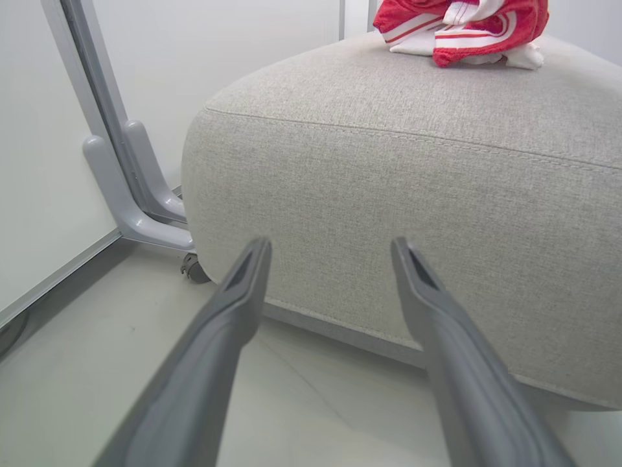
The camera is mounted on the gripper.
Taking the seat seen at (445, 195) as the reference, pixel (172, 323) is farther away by 29.7cm.
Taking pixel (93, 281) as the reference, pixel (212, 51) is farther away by 9.4cm.
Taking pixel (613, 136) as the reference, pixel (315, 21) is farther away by 90.5cm.
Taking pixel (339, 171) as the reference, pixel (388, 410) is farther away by 13.7cm.
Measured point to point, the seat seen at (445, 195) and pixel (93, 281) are 63.4cm apart.
